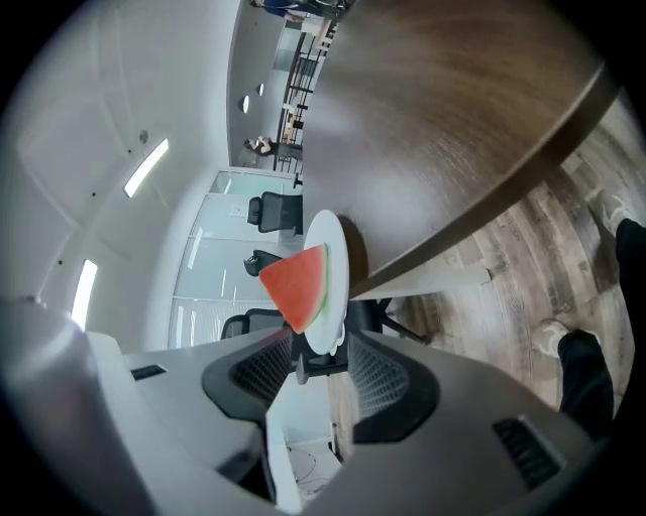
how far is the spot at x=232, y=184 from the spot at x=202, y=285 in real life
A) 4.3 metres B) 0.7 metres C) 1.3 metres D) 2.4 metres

D

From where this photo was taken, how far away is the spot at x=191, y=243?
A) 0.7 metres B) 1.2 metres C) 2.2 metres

C

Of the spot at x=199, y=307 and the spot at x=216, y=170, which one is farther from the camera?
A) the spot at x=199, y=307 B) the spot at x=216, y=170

B

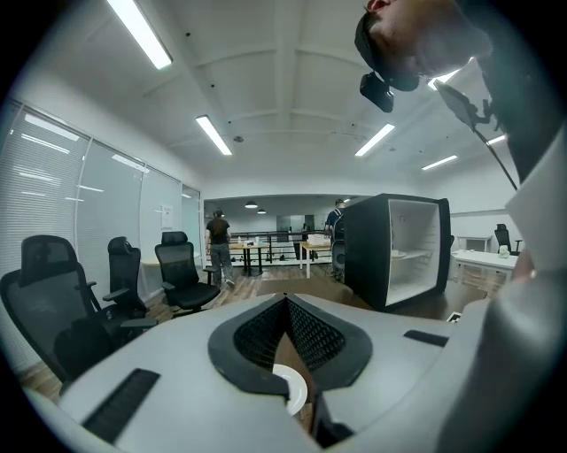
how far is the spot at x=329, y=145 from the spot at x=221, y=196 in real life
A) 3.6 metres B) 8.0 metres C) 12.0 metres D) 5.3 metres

A

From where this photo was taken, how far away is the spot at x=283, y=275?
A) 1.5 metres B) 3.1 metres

B

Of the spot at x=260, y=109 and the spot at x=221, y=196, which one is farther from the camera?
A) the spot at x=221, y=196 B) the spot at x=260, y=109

A

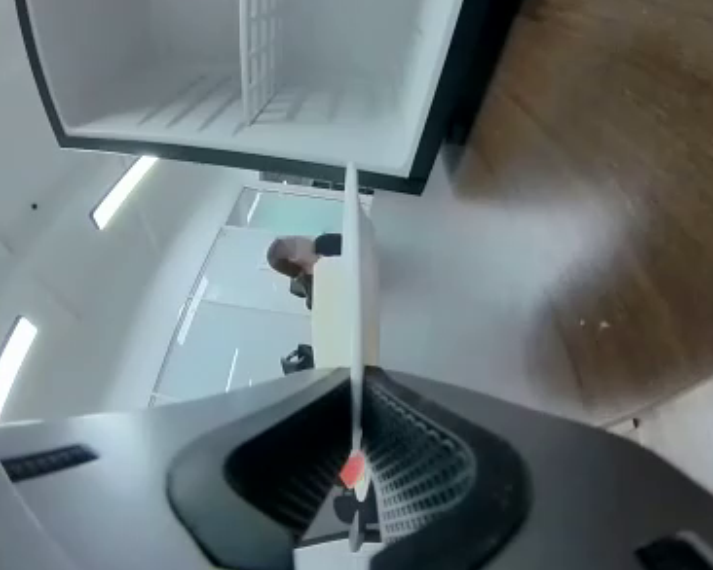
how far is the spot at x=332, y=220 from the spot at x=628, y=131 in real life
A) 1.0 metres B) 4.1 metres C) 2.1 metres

B

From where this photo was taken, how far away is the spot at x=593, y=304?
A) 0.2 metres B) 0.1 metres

B

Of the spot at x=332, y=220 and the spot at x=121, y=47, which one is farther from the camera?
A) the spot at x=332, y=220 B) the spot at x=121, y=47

A

